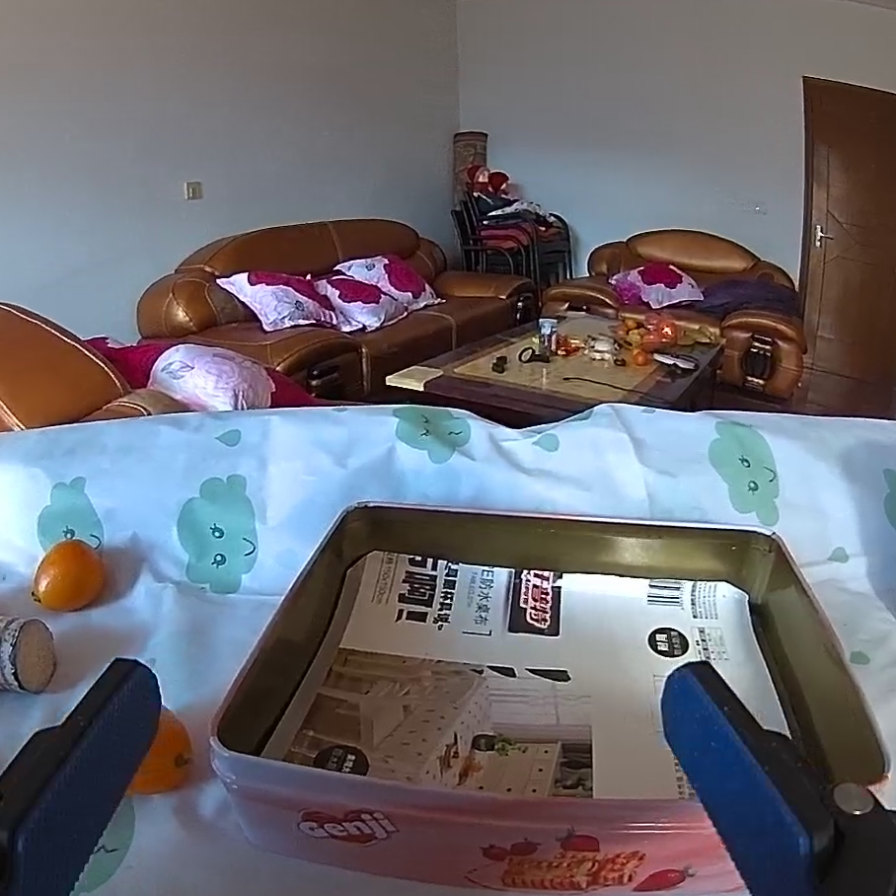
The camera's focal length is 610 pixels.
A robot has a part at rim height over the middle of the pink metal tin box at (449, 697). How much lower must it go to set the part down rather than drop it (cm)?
About 4.4cm.
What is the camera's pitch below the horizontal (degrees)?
About 24 degrees.
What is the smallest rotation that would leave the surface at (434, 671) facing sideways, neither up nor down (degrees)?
About 90 degrees.
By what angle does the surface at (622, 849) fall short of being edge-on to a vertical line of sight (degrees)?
About 4 degrees.
